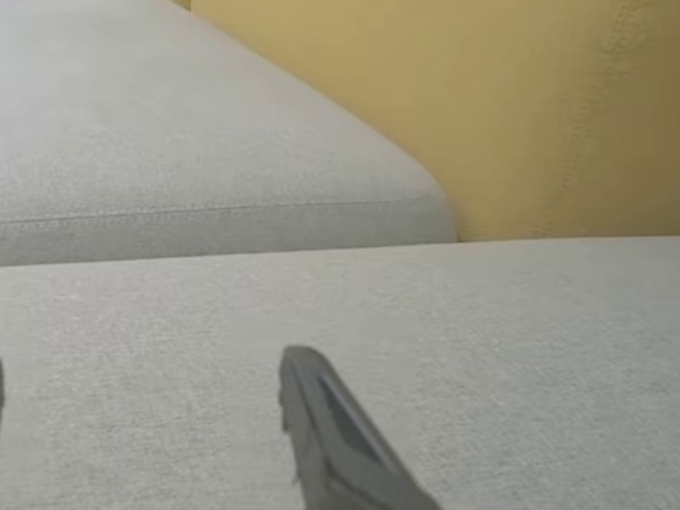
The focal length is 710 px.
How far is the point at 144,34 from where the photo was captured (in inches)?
40.82

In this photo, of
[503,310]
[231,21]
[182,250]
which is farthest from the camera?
[231,21]

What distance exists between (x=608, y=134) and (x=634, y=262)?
0.657 feet

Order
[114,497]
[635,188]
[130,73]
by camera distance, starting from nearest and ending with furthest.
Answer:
[114,497]
[635,188]
[130,73]

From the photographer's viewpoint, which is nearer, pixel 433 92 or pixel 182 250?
pixel 182 250

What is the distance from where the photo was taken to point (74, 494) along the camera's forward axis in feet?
0.817

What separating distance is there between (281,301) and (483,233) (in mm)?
431

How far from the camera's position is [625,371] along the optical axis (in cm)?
40.3

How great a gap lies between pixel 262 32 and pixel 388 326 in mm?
947

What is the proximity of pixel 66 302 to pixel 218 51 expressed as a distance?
722 millimetres

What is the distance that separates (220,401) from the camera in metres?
0.315

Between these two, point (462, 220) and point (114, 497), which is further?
point (462, 220)

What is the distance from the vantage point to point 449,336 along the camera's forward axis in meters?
0.405

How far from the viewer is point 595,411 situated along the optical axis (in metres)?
0.364

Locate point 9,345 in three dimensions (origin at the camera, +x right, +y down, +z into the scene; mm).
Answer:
(-161, 44, 326)

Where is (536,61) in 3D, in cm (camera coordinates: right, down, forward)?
(17.2, -17.6, 73.7)

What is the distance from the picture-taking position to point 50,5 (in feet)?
3.797

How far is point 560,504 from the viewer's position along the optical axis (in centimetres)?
30.4

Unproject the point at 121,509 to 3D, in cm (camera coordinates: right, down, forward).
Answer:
(-7.9, 9.5, 24.9)

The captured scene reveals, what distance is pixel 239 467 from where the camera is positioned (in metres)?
0.281

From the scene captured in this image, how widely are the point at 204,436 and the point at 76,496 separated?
2.46 inches

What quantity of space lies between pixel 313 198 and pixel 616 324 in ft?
0.987
